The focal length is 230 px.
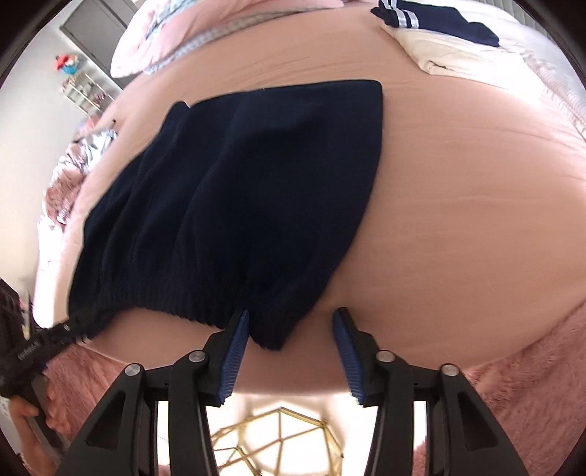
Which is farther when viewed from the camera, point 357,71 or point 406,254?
point 357,71

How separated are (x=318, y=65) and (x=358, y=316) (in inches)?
11.06

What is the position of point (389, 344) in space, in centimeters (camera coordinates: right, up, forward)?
(5.1, -4.6, 10.4)

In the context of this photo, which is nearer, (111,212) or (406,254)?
(406,254)

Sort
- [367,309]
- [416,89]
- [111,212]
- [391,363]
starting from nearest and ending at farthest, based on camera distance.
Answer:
[391,363] → [367,309] → [416,89] → [111,212]

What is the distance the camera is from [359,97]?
143 millimetres

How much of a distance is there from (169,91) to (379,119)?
52.0 cm

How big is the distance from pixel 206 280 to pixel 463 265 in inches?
6.00

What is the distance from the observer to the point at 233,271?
0.426 ft

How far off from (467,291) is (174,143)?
25.6 centimetres

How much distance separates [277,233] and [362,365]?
8.4 centimetres

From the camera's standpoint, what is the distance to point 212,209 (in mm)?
138

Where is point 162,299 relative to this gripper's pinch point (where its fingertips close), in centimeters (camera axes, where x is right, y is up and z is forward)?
(-9.5, 0.4, 1.5)

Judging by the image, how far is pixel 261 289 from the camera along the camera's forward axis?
124 mm

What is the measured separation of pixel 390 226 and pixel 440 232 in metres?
0.032

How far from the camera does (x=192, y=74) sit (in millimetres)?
362

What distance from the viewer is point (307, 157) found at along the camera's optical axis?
138mm

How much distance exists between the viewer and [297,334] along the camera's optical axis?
117 millimetres

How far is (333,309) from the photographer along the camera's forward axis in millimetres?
115

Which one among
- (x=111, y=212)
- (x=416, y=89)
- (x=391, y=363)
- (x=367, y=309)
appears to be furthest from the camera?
(x=111, y=212)

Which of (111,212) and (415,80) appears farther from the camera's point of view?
(111,212)

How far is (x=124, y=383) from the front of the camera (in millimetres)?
51

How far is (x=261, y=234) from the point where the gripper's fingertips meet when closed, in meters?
0.052

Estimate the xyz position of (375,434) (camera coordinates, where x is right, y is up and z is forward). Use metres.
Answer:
(0.023, -0.049, 0.044)

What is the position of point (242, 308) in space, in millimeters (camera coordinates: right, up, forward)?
(-27, -30, 123)

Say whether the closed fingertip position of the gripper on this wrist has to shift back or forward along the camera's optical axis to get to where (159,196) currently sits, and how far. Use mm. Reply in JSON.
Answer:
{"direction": "forward", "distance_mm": 39}

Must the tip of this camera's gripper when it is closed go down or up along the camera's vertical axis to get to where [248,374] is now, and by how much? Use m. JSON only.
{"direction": "down", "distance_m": 0.034}
